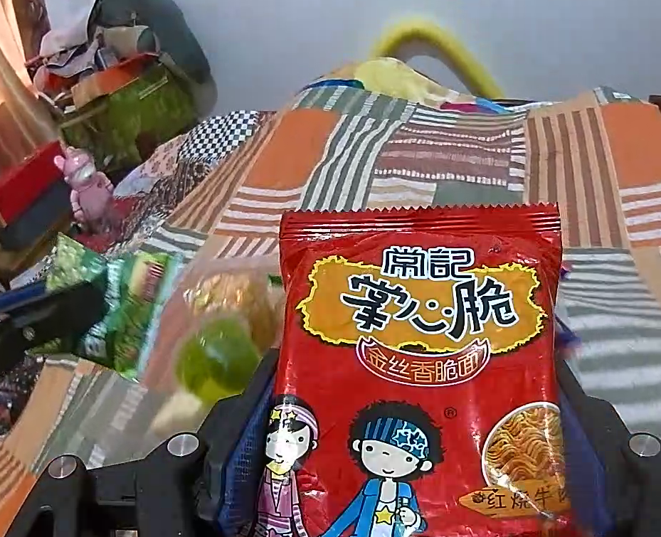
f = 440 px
**What's farther from the viewpoint: point (336, 400) or point (548, 487)?**
point (336, 400)

**What's farther from the viewpoint: point (651, 424) or point (218, 72)?**
point (218, 72)

**What's farther from the viewpoint: point (100, 193) or point (436, 412)?**
point (100, 193)

**How far off is point (495, 67) from whoever took this picture? Give it in cm. Round it.**
132 centimeters

**distance point (651, 424) and point (495, 67)
Give it in cm. Round it.**
143 centimeters

